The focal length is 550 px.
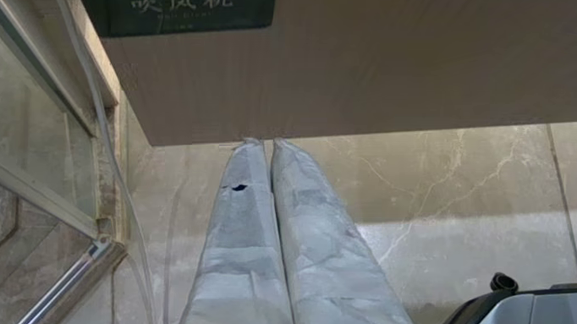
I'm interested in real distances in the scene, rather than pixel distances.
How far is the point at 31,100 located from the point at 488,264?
0.554 m

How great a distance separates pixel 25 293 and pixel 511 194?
1.994 feet

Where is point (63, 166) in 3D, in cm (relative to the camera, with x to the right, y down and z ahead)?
(-22.8, 0.4, 52.2)

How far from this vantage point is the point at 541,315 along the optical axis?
0.454m

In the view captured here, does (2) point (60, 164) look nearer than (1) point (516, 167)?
Yes

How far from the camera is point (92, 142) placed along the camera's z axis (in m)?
0.643

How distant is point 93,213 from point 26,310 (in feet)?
0.440

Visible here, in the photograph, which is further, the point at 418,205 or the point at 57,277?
the point at 418,205

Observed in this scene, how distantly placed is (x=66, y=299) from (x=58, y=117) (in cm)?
21.8

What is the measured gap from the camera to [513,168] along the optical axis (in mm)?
737

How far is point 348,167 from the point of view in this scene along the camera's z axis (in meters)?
0.711

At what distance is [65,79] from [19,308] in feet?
0.882

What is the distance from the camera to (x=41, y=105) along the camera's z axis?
1.554 ft

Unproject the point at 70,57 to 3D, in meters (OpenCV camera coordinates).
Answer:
(-0.220, -0.105, 0.525)

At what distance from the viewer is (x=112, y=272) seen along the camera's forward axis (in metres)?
0.632

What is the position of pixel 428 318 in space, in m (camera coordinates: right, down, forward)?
(0.161, 0.186, 0.658)

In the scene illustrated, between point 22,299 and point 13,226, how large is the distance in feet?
0.298

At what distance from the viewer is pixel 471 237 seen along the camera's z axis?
0.703 meters

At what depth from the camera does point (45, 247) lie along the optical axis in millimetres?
601

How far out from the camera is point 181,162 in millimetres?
684
